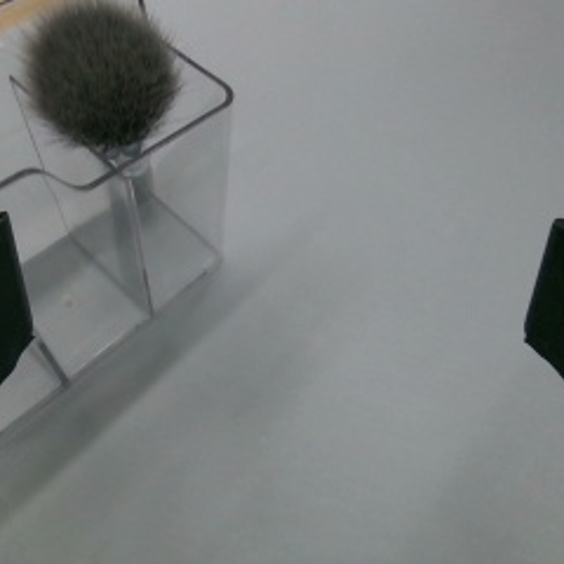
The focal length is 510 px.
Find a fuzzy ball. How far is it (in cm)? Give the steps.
Position in the image: (102, 71)
Edge pixels: (29, 75), (177, 75)
Span in pixels = 177 − 29 = 148 px
Real span ≈ 2.6 cm
Distance = focal length × real span ÷ span in pixels = 510 × 2.6 ÷ 148 = 9.0 cm
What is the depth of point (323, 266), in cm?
22.5
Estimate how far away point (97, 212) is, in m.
0.14
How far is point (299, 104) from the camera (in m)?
0.28
